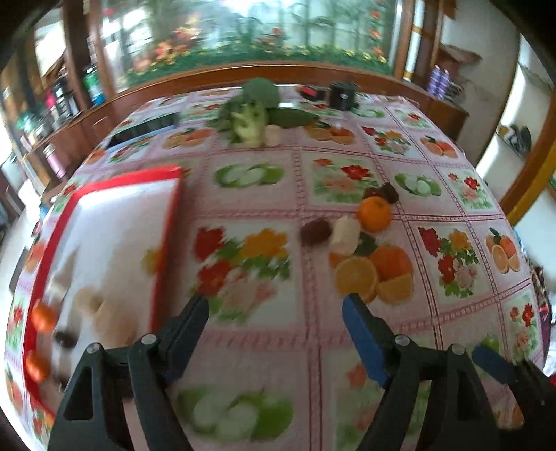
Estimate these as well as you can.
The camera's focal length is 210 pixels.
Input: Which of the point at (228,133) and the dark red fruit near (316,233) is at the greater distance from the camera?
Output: The point at (228,133)
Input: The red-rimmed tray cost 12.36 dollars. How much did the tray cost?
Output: 12.36 dollars
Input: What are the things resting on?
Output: A table with a fruit-and-flower printed cloth
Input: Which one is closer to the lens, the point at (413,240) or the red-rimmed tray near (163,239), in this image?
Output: The red-rimmed tray near (163,239)
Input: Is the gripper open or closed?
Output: The gripper is open.
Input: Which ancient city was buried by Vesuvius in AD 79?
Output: Pompeii
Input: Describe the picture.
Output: Black gripper fingers reach over a table with a fruit-and-flower printed cloth, where a red-rimmed white tray sits at the left and small fruit-like items lie around, with people blurred in the background.
